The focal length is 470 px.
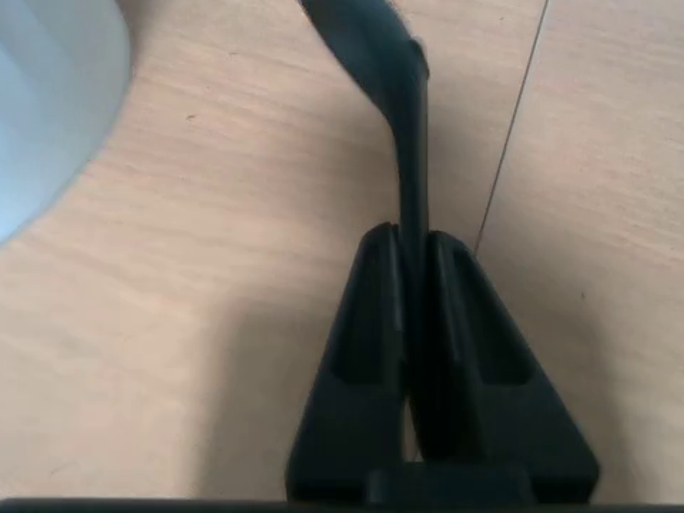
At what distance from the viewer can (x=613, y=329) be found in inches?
5.86

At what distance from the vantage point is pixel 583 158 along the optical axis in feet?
0.566

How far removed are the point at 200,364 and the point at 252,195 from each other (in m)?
0.061

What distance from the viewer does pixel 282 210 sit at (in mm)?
168

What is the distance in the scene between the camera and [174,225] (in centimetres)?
16.6

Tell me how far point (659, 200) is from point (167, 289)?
6.93 inches

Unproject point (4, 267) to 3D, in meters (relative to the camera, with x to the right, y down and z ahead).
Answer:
(-0.108, 0.003, 0.159)

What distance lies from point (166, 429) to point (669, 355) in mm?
158

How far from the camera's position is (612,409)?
13.9cm

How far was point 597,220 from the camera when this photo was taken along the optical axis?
0.164 meters

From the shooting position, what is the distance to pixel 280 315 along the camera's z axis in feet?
0.497

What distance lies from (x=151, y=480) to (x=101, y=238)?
0.261 feet

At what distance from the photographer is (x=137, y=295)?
0.508ft

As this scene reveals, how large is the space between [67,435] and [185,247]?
6.4cm

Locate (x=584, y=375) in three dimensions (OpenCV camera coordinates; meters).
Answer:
(0.077, 0.038, 0.143)

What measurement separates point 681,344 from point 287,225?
0.138 meters

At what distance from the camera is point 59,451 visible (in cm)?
13.6

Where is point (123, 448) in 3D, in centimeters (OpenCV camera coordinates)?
(-6.1, 5.4, 13.5)
